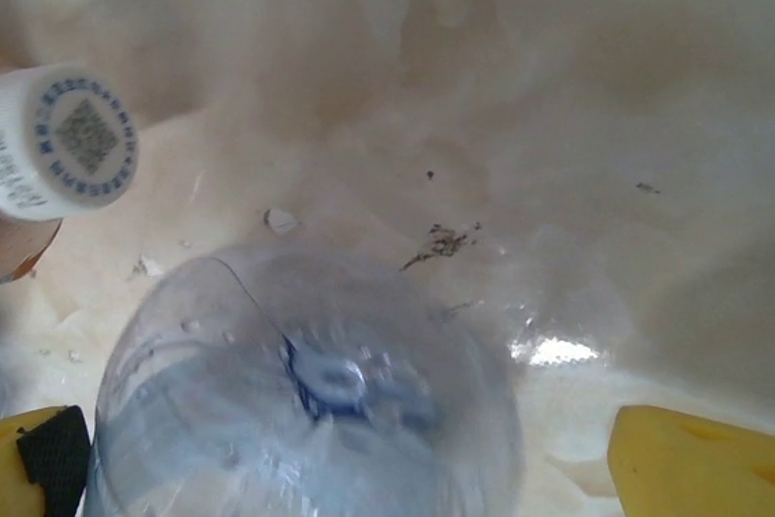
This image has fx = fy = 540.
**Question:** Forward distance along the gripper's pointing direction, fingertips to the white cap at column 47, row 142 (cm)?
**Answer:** Approx. 2.6 cm.

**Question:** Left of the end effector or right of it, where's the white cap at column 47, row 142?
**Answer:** Left.

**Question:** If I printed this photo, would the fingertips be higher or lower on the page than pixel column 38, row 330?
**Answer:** Lower.

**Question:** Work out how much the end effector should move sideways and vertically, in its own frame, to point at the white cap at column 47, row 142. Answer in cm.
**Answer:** 5.5 cm to the left / 4.4 cm up.

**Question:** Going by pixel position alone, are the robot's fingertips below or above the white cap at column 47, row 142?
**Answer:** Below.

